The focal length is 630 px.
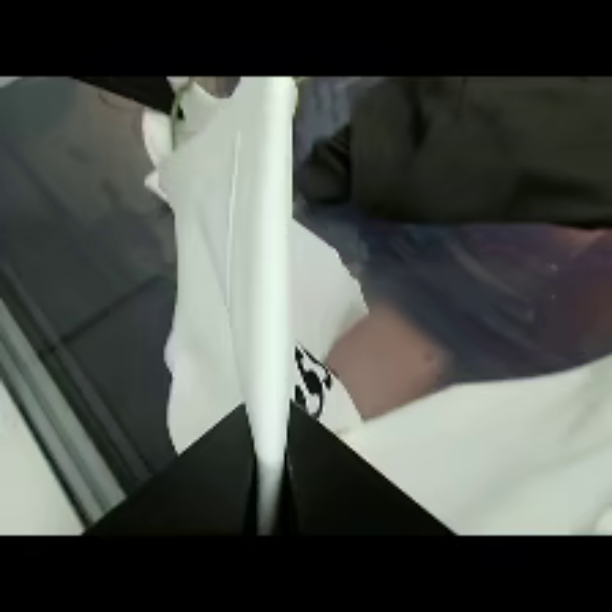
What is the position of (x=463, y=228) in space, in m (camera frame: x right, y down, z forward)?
(0.213, -0.120, 0.674)

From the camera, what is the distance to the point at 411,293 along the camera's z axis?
63.6cm

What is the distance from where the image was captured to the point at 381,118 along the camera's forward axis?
0.747m

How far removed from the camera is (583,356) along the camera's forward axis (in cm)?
55.7

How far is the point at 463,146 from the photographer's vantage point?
0.660 meters

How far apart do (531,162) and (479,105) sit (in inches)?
3.51

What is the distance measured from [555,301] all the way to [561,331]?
0.035 metres

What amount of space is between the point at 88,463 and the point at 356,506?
49.5 centimetres

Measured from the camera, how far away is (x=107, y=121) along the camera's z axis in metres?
0.927

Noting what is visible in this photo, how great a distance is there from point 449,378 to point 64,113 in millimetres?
727

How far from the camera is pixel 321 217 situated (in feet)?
2.385

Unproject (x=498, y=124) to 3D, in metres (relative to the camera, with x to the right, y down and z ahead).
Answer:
(0.240, -0.222, 0.647)

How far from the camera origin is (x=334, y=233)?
707 millimetres

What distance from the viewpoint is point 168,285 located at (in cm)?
69.9

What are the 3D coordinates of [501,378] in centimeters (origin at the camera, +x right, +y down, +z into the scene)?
(21.0, 3.4, 55.8)

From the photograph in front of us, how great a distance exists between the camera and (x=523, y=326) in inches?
23.13

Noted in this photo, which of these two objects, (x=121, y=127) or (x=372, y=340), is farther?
(x=121, y=127)

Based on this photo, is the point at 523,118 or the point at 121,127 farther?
the point at 121,127

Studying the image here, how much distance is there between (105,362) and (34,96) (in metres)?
0.587

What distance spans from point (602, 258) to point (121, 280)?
50.5 cm
